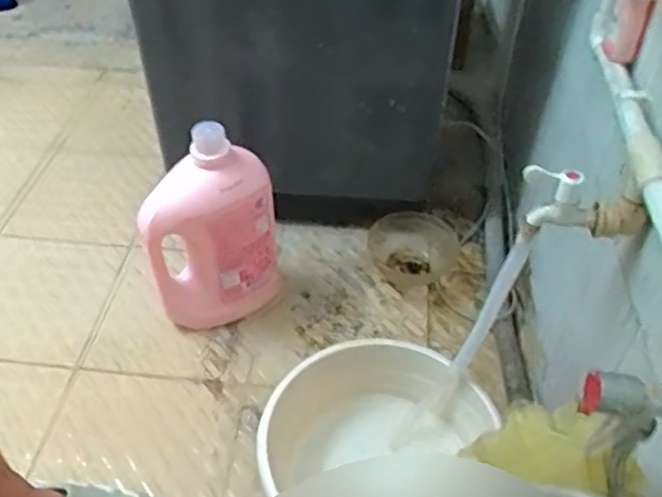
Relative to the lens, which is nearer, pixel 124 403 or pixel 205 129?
pixel 205 129

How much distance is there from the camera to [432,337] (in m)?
1.192

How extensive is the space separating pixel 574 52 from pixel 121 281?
2.924 feet

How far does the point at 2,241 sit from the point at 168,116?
507mm

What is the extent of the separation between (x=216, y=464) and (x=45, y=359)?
0.382 meters

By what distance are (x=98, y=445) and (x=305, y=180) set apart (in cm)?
59.9

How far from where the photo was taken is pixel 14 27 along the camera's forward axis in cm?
203.1

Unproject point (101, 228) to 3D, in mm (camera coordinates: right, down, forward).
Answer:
(-491, -42, 1420)

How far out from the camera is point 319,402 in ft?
3.846

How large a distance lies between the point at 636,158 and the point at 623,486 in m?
0.304

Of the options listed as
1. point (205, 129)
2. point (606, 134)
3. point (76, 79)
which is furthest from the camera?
point (76, 79)

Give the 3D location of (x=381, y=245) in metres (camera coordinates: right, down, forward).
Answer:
(0.099, -0.005, 1.321)

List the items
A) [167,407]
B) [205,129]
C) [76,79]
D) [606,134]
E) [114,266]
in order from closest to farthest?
1. [606,134]
2. [205,129]
3. [167,407]
4. [114,266]
5. [76,79]

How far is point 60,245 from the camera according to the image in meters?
1.394

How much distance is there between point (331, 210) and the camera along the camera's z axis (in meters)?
1.376

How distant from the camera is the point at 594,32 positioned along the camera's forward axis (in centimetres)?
79.3

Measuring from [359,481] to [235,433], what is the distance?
1.410 ft

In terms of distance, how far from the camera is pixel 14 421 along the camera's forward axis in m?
1.110

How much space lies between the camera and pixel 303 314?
4.075 ft

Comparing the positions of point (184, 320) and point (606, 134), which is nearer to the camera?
point (606, 134)

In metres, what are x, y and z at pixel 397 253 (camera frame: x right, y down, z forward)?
(0.132, 0.009, 1.317)

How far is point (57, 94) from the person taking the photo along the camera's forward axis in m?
1.807

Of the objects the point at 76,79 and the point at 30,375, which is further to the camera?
the point at 76,79
